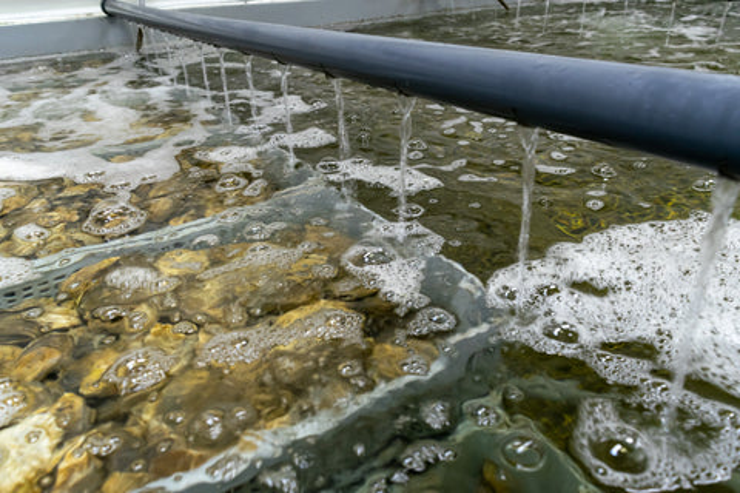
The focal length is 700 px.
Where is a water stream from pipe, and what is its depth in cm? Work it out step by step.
Location: (526, 202)
Edge pixels: (520, 310), (531, 128)
Size in pixels = √((531 - 520)² + (310 - 128)²) = 182 px
Physical size ≈ 15.1 cm
Distance from the camera = focal length · physical size / size in pixels = 700 · 15.1 / 182 = 58.1 cm
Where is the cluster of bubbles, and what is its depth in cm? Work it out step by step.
Location: (281, 336)
Edge pixels: (198, 356), (363, 319)
Size in pixels = √((363 - 198)² + (356 - 319)²) = 169 px
Physical size ≈ 14.8 cm
Distance from the camera = focal length · physical size / size in pixels = 700 · 14.8 / 169 = 61.3 cm
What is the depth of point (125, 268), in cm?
72.2
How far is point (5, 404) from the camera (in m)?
0.553
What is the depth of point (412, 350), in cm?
59.7
